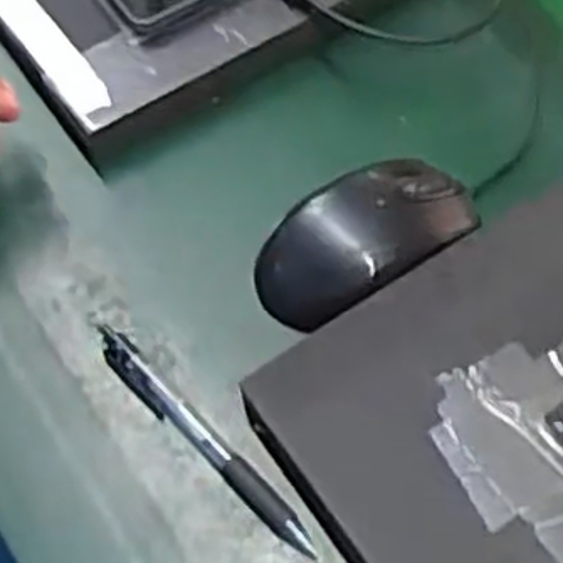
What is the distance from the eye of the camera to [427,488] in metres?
0.432

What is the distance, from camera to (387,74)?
0.559 metres

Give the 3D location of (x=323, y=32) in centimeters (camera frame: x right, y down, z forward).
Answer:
(2.2, -13.1, 55.3)

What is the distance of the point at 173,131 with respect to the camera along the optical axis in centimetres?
54.5

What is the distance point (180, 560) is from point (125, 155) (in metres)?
0.208

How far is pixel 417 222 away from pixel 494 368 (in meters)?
0.078

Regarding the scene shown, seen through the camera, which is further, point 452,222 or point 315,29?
point 315,29

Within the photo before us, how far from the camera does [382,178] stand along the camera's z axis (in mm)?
502

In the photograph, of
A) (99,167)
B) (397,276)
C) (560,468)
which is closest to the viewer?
(560,468)

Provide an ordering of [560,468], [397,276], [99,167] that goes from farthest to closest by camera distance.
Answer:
[99,167], [397,276], [560,468]

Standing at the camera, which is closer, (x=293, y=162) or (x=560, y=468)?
(x=560, y=468)

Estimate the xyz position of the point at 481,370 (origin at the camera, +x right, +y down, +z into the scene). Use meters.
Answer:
(0.085, 0.038, 0.450)

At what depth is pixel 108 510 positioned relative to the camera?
0.446 metres

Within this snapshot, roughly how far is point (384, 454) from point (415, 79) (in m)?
0.219

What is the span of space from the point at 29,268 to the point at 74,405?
0.080m

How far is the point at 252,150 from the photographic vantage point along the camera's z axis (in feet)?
1.819

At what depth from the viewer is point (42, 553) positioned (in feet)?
1.445

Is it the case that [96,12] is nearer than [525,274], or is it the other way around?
[525,274]

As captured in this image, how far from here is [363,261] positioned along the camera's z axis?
18.91 inches

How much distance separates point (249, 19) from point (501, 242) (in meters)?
0.180

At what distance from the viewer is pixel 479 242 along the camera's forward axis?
18.96 inches

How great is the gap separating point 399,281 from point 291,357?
0.194 ft

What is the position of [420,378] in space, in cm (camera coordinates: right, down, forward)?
(6.0, 4.2, 44.9)
